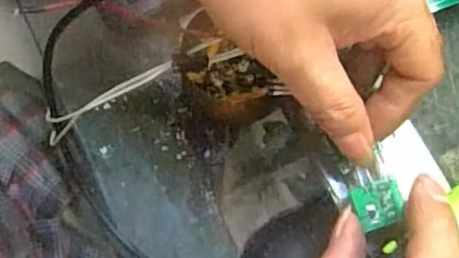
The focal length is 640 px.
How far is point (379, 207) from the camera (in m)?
0.293
